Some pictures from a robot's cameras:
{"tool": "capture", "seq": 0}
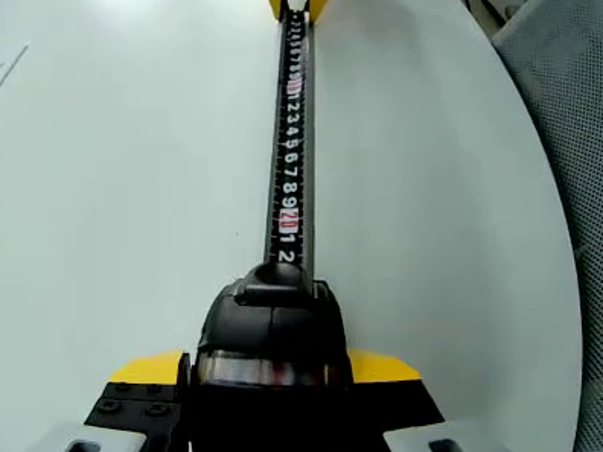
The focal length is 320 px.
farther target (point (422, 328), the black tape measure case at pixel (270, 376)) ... point (422, 328)
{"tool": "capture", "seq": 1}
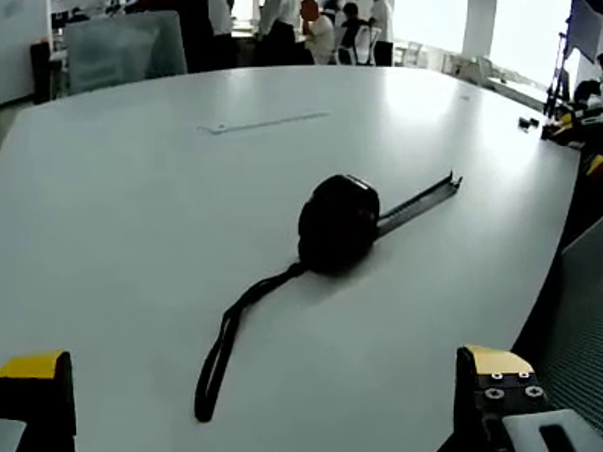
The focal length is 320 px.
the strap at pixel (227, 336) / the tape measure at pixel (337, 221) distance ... 140 mm
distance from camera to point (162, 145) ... 519 mm
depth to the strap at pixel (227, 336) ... 241 mm
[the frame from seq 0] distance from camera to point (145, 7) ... 286 mm
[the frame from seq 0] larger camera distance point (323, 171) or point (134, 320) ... point (323, 171)
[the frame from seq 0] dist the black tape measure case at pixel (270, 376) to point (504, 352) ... 147 mm
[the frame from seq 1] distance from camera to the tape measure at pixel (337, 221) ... 295 mm
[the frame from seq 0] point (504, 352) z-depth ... 147 mm
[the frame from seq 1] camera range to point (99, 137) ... 533 mm
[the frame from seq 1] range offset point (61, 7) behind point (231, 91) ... 2919 mm
